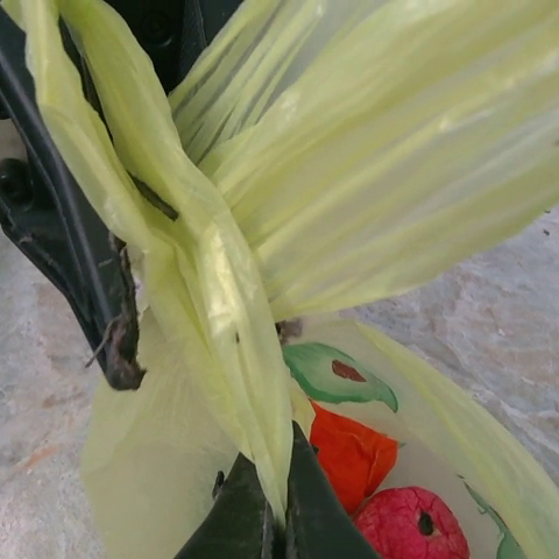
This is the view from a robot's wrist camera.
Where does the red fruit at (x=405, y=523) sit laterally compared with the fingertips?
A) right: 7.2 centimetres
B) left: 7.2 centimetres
A) right: 7.2 centimetres
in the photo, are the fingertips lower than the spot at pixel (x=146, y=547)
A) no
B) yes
A) no
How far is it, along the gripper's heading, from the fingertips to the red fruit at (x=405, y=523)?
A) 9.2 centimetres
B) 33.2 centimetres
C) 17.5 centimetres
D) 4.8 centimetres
A) 9.2 centimetres
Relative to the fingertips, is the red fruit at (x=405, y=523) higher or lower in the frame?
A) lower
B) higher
A) lower
